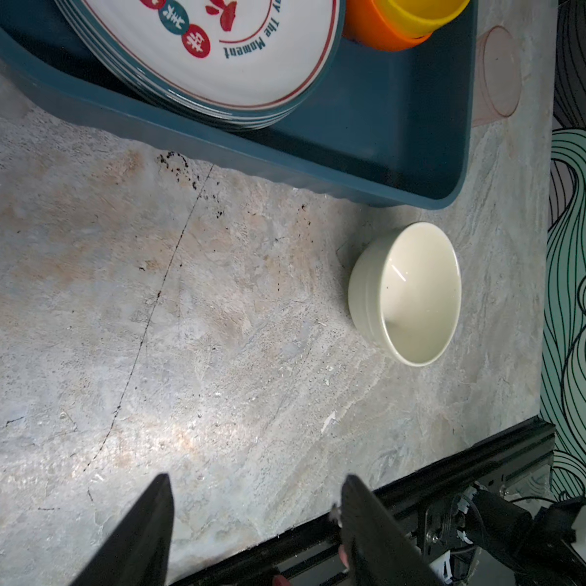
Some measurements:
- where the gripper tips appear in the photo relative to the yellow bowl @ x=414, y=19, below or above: Below.
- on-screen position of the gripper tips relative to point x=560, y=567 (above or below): Above.
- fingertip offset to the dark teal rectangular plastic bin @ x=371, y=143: Right: 5 inches, up: 3 inches and forward: 11 inches.
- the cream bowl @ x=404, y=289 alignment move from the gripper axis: Right: 6 inches and down: 2 inches.
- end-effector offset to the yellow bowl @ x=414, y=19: Right: 5 inches, up: 6 inches and forward: 9 inches.
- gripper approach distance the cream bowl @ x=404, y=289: 9 inches.
